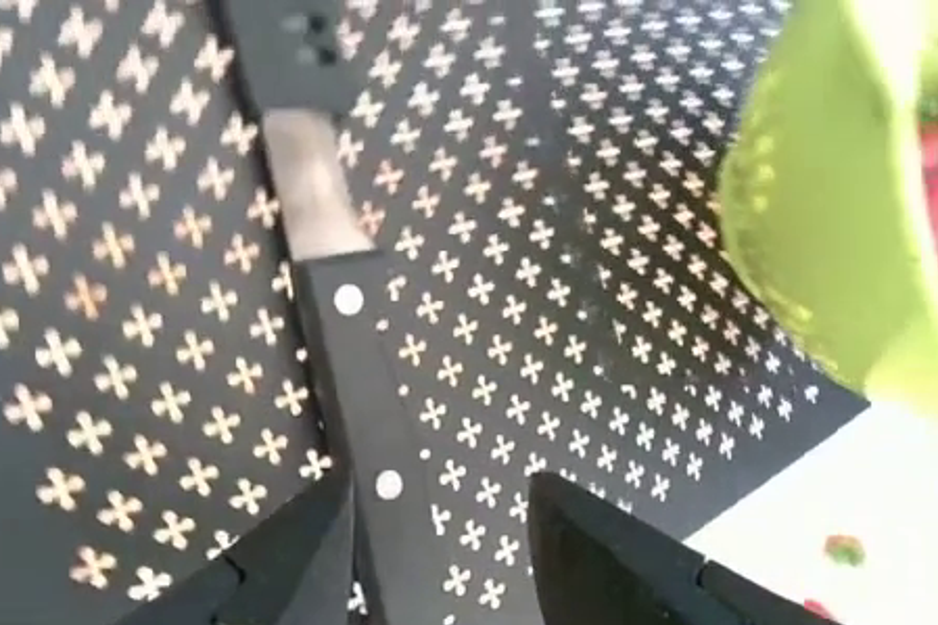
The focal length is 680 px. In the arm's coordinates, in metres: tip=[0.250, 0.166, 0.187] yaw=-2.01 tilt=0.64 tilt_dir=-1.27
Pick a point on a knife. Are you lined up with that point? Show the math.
Knife: at (368, 492)
Going straight down, the gripper lands at: (329, 483)
Offset right in the image ≈ 0.005 m
Offset up in the image ≈ -0.001 m
Image right, in the arm's axes = (cos(yaw), sin(yaw)) = (cos(-2.01), sin(-2.01)) = (-0.425, -0.905)
Image up, in the arm's axes = (-sin(yaw), cos(yaw)) = (0.905, -0.425)
Move = offset right × image right + offset up × image up = 0.005 × (-0.425, -0.905) + (-0.001) × (0.905, -0.425) = (-0.003, -0.004) m
Goal = tip + move = (0.250, 0.166) + (-0.003, -0.004) = (0.247, 0.162) m
Distance to move = √((-0.003)² + (-0.004)²) = 0.005 m
Lined up (within 0.02 m)? 0.005 < 0.02, so yes
